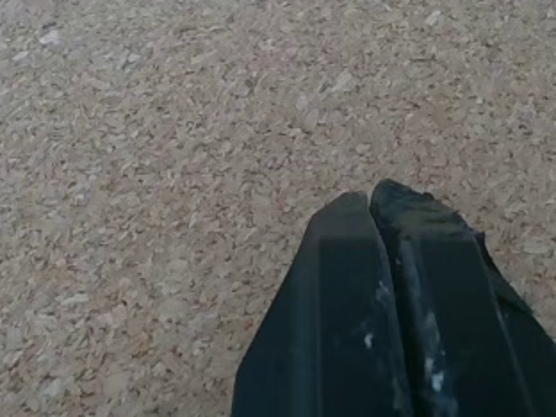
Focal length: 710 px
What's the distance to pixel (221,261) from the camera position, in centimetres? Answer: 10.6
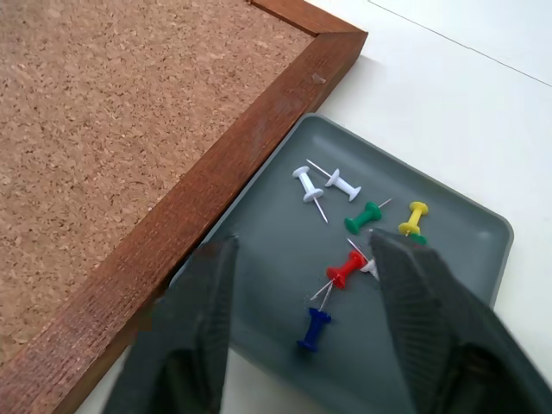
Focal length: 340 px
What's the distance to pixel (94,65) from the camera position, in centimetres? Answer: 13.2
